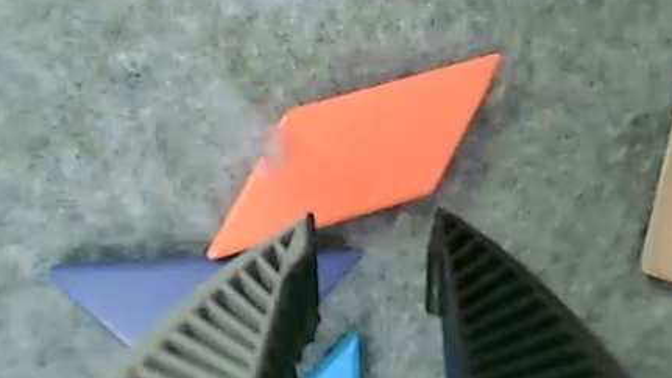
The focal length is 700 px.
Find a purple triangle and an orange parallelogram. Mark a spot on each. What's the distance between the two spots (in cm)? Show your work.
Purple triangle: at (128, 295), depth ≈ 14.8 cm
Orange parallelogram: at (370, 149), depth ≈ 15.0 cm
Gap across the image ≈ 5.9 cm
Depth gap = 15.0 − 14.8 = 0.2 cm
Distance = √(gap across the image² + depth gap²) = √(5.9² + 0.2²) = 5.9 cm
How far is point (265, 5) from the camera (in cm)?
15.5
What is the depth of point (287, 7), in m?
0.156
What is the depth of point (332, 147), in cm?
14.9
